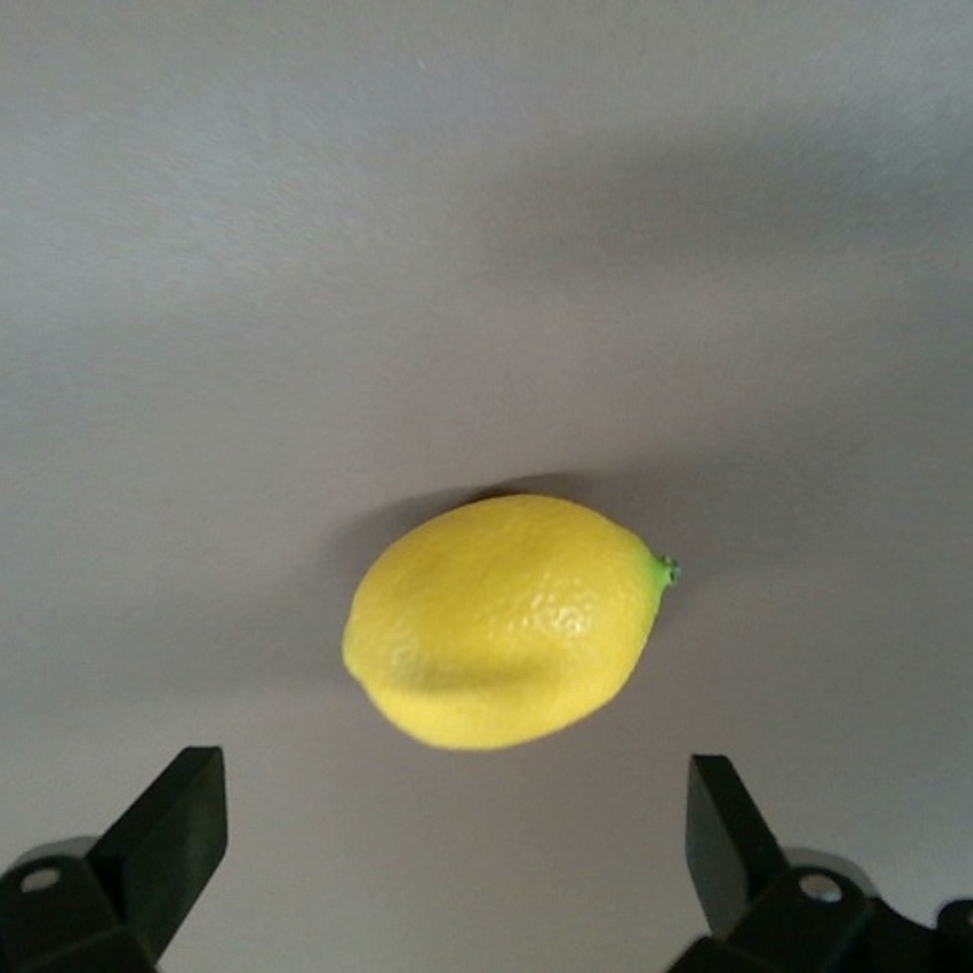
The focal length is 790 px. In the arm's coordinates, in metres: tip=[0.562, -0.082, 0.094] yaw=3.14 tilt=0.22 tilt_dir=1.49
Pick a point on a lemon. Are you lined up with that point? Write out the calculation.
Lemon: pixel (503, 621)
Going straight down, the gripper lands at: (466, 713)
Offset right in the picture ≈ 0.009 m
Offset up in the picture ≈ 0.024 m
Picture right, in the arm's axes = (cos(yaw), sin(yaw)) = (cos(3.14), sin(3.14)) = (-1.000, 0.002)
Picture up, in the arm's axes = (-sin(yaw), cos(yaw)) = (-0.002, -1.000)
Move = offset right × picture right + offset up × picture up = 0.009 × (-1.000, 0.002) + 0.024 × (-0.002, -1.000) = (-0.009, -0.024) m
Goal = tip + move = (0.562, -0.082) + (-0.009, -0.024) = (0.553, -0.106) m
Length of the move = √((-0.009)² + (-0.024)²) = 0.026 m
Lined up (within 0.02 m)? 0.026 ≥ 0.02, so no
